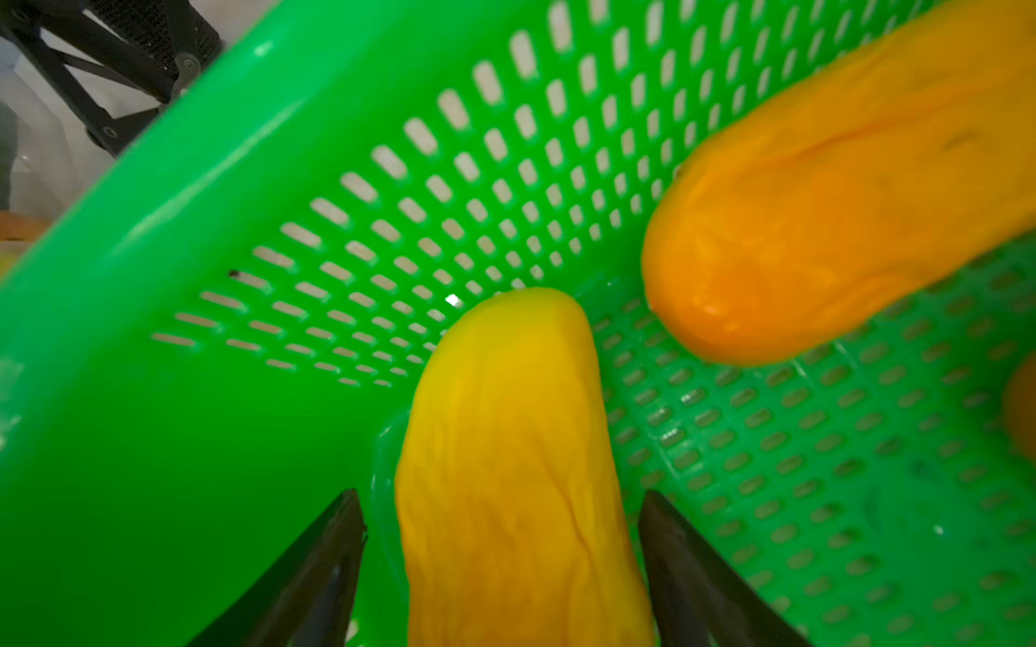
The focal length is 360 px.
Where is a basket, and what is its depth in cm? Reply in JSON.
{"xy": [281, 196], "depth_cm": 6.1}
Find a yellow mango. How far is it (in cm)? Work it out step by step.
Location: (505, 392)
Opposite edges: (394, 486), (614, 465)
Apparent size = sqrt((614 - 394)^2 + (486 - 465)^2) = 221 px
True size: about 5.4 cm
Depth = focal length * true size / apparent size = 360 * 5.4 / 221 = 8.8 cm
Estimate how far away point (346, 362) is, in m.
0.101
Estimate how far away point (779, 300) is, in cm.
7.6
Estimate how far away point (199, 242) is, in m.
0.061
